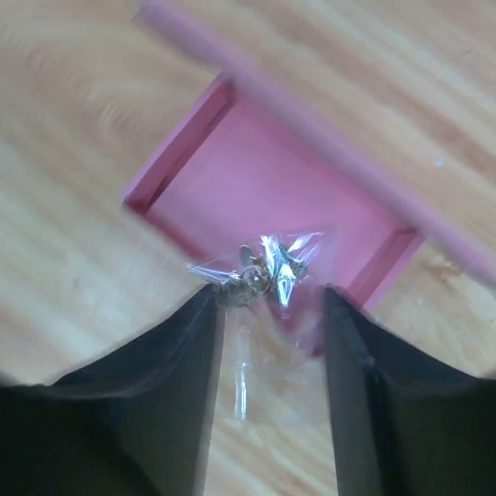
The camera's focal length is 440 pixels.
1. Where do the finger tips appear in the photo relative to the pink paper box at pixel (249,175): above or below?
below
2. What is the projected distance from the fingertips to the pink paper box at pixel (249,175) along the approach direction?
0.100 meters
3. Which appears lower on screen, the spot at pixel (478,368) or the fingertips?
the spot at pixel (478,368)
